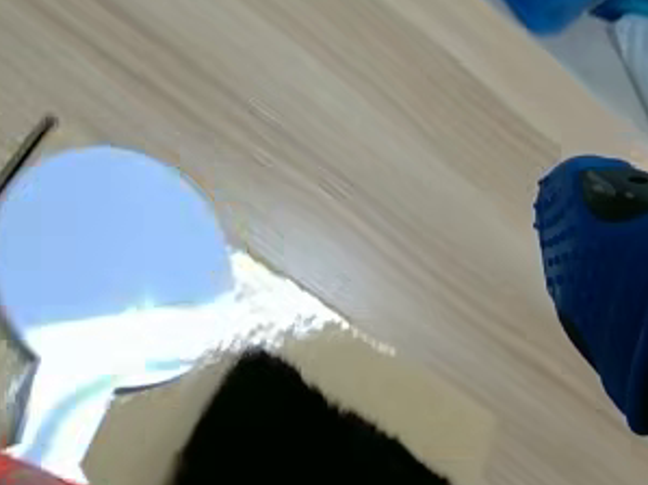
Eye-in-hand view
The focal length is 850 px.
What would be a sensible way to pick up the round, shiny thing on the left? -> Gently, by its edges
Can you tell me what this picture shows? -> A wood-grain surface seen from close above, with a round pale blue object in bright glare, a fuzzy black shape at the bottom and a dark blue textured object on the right.
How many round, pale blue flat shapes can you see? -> Just one
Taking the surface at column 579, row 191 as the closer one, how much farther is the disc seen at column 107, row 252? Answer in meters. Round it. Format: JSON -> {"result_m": 0.12}
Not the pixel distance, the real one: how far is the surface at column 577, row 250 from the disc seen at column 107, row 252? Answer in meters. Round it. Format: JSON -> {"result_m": 0.15}
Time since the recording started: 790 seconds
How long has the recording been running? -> 790 seconds
